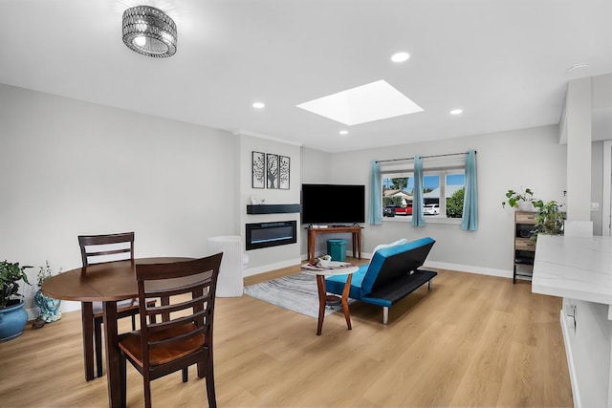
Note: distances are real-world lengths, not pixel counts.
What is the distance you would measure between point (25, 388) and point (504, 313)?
440 centimetres

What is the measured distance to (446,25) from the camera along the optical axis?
6.57 feet

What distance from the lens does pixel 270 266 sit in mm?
5438

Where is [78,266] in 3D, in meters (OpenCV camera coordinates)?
(-2.64, 0.72, 3.46)

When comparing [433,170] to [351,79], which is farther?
[433,170]

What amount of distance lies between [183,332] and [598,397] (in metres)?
2.16

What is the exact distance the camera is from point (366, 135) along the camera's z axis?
5293 millimetres

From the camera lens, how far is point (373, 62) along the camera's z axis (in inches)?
100.0

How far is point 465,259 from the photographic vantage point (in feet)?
17.6

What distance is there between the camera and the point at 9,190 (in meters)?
3.03

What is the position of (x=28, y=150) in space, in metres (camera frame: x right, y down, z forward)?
(-2.93, -0.57, 3.14)

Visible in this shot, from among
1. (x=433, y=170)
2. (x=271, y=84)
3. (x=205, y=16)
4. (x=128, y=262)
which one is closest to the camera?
(x=205, y=16)

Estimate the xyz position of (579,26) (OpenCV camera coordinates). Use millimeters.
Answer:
(1850, -1201, 2008)

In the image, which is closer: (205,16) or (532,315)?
(205,16)

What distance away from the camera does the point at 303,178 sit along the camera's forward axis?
6418 mm

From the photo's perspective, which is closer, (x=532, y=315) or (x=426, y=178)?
(x=532, y=315)

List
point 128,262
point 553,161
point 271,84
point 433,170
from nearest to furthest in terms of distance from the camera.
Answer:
point 128,262, point 271,84, point 553,161, point 433,170

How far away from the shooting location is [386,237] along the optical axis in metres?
6.30

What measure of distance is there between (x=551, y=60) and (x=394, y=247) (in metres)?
2.12

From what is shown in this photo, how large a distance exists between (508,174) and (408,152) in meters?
1.74

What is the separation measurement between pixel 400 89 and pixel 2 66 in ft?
12.2

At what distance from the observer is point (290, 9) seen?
1829 millimetres

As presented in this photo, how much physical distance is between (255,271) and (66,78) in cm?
362
